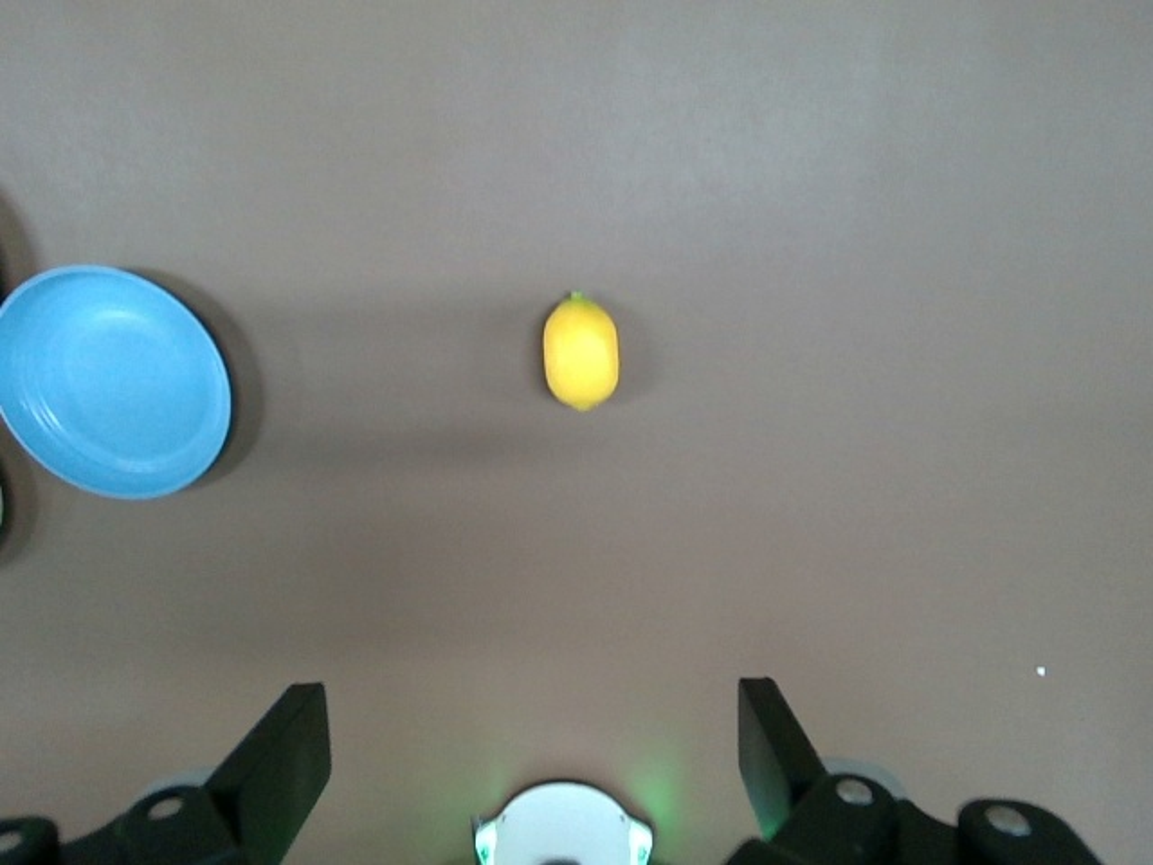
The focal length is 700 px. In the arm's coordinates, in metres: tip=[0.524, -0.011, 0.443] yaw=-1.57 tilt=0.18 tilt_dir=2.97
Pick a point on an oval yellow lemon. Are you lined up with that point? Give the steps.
Oval yellow lemon: pixel (582, 361)
Going straight down, the gripper lands at: (576, 368)
Gap right in the image ≈ 0.005 m
Gap up in the image ≈ 0.006 m
Image right, in the arm's axes = (cos(yaw), sin(yaw)) = (cos(-1.57), sin(-1.57)) = (0.001, -1.000)
Image up, in the arm's axes = (-sin(yaw), cos(yaw)) = (1.000, 0.001)
Move = gap right × image right + gap up × image up = 0.005 × (0.001, -1.000) + 0.006 × (1.000, 0.001) = (0.006, -0.005) m
Goal = tip + move = (0.524, -0.011) + (0.006, -0.005) = (0.530, -0.016) m
Distance to move = √(0.006² + (-0.005)²) = 0.008 m
Lined up (within 0.02 m)? 0.008 < 0.02, so yes
